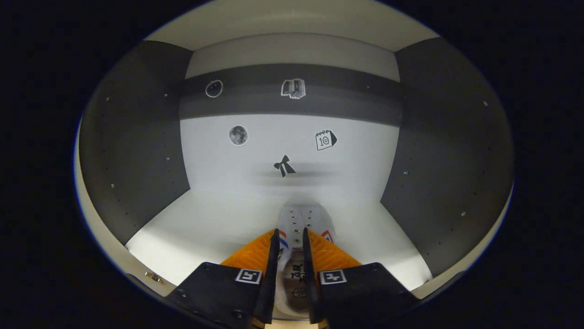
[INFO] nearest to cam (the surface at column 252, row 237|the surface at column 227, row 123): The surface at column 252, row 237
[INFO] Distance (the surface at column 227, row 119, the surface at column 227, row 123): 1 cm
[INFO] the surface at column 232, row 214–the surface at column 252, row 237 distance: 8 cm
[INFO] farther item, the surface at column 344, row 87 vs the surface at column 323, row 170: The surface at column 323, row 170
